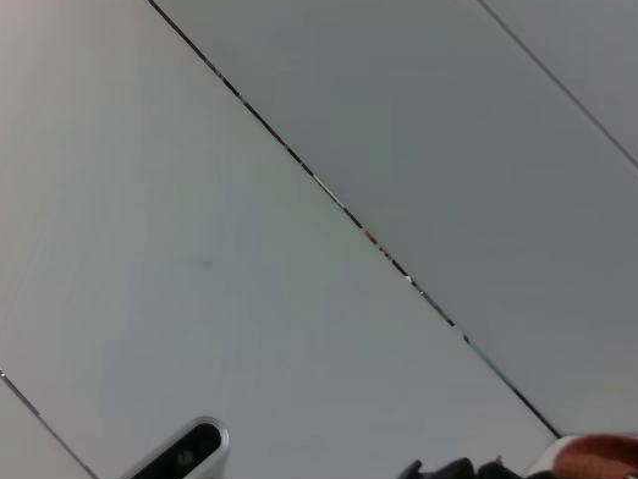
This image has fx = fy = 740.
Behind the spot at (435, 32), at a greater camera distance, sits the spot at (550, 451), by 11.6 in.
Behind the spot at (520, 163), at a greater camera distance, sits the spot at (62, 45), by 9.6 in.
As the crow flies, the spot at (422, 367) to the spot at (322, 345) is 4.7 in.
